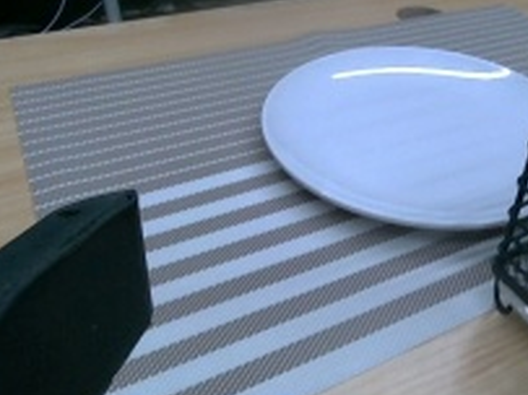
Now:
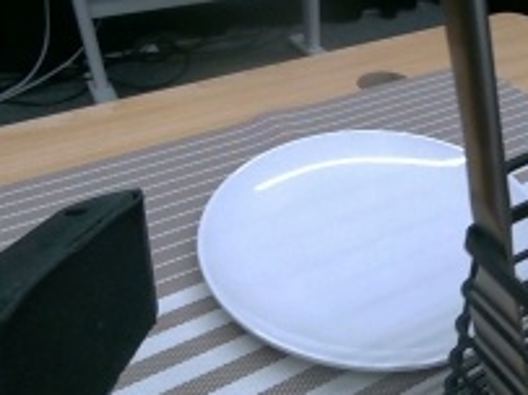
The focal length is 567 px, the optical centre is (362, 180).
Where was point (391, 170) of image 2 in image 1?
[437, 82]
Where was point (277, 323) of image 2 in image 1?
[347, 187]
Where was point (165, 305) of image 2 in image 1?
[235, 176]
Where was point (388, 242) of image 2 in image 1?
[438, 139]
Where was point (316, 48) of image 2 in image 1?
hidden
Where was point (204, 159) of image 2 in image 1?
[259, 66]
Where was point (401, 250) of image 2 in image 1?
[451, 145]
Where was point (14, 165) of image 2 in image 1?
[80, 61]
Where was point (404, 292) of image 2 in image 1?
[455, 177]
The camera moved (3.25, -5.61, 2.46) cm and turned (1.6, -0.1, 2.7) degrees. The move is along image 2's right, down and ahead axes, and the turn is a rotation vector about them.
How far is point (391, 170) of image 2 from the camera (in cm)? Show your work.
In image 1: (437, 82)
Lens distortion: small
With the camera's turn undone = (437, 82) rotated by (-1.6, 0.1, -2.7) degrees = (433, 95)
Disparity in y = 95 - 170 = -75 px
Pixels from centre = 95 - 180 = -85 px
Depth = (focal length × move down - pixels from centre × move ahead) / disparity = (567 × (-5.61) - (-85) × 2.46) / (-75) = (-3180.87 - (-209.1)) / (-75) = -2971.77 / (-75) = 39.6 cm
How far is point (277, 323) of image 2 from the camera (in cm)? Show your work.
In image 1: (347, 187)
Lens distortion: small
With the camera's turn undone = (347, 187) rotated by (-1.6, 0.1, -2.7) degrees = (349, 204)
Disparity in y = 204 - 323 = -119 px
Pixels from centre = 204 - 180 = 24 px
Depth = (focal length × move down - pixels from centre × move ahead) / disparity = (567 × (-5.61) - 24 × 2.46) / (-119) = (-3180.87 - 59.04) / (-119) = -3239.91 / (-119) = 27.2 cm
